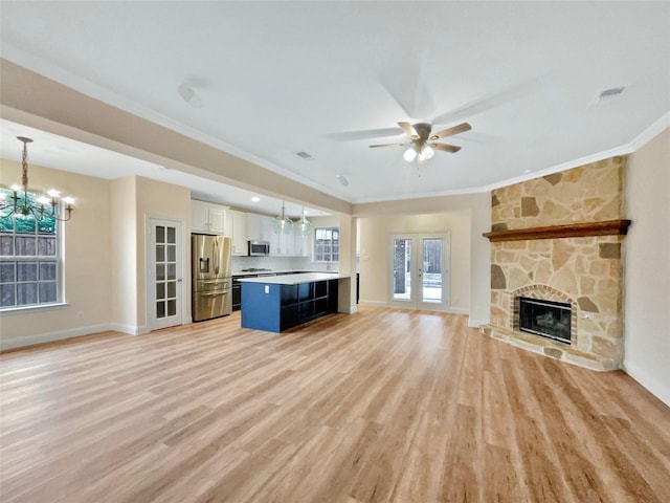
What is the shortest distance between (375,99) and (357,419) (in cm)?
260

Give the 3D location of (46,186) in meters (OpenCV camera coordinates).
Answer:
(-4.40, -1.00, 4.52)

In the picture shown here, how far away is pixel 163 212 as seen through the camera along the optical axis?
5391mm

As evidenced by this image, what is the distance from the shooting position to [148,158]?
2.75 m

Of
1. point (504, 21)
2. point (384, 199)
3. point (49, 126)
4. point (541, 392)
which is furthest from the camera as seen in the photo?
point (384, 199)

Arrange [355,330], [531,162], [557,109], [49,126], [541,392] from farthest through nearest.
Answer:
[355,330], [531,162], [541,392], [557,109], [49,126]

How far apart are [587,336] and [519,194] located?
228 cm

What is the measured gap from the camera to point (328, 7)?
1.48 meters

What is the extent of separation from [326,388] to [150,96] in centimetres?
302

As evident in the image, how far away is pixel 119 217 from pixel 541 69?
6.09 metres

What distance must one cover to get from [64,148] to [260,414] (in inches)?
156

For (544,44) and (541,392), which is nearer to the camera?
(544,44)

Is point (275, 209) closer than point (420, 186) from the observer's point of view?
No

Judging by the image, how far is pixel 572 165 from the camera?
406 centimetres

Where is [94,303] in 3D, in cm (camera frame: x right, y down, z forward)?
(-413, 89, 509)

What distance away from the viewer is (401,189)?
5668 millimetres

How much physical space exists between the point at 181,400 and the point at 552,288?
4929 millimetres

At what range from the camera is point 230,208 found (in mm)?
7531

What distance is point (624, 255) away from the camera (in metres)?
3.60

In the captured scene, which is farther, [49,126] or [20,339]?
[20,339]

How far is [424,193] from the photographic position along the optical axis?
5.98 metres

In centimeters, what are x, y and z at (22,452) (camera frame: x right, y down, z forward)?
(-215, 138, 204)

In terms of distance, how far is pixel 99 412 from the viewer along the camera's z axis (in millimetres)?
2543
